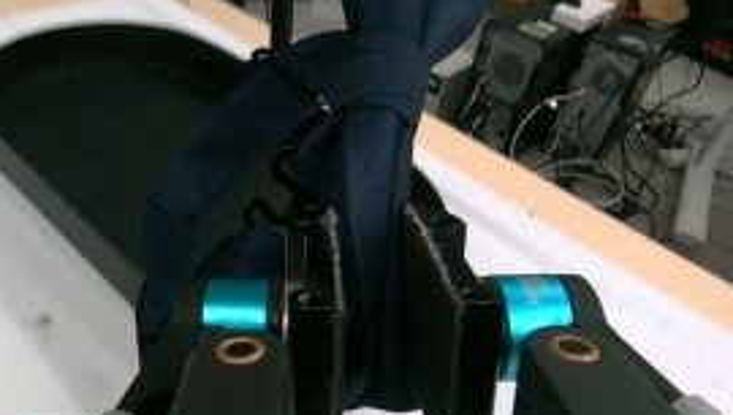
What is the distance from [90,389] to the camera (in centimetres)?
21.0

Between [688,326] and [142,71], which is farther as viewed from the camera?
[142,71]

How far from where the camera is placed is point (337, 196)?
0.090 metres

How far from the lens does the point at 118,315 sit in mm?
238

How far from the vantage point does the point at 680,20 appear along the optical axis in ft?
7.896

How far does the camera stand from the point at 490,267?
12.12 inches

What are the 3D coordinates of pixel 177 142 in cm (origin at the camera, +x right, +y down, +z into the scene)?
(-11.2, -3.9, 34.3)

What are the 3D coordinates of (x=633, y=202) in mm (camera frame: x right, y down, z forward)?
(685, -11, 1598)

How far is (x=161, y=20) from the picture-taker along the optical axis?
48.3cm

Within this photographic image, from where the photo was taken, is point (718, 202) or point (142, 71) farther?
point (718, 202)

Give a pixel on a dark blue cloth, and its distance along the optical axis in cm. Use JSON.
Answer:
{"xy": [386, 44], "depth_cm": 9.1}

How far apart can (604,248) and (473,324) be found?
0.989ft

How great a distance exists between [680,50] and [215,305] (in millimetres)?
2816

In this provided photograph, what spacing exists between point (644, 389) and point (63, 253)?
0.851 feet

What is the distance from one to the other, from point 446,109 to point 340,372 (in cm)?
164.5

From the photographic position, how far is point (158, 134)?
346 millimetres

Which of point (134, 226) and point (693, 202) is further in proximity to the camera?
point (693, 202)

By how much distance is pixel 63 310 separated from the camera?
23.5cm
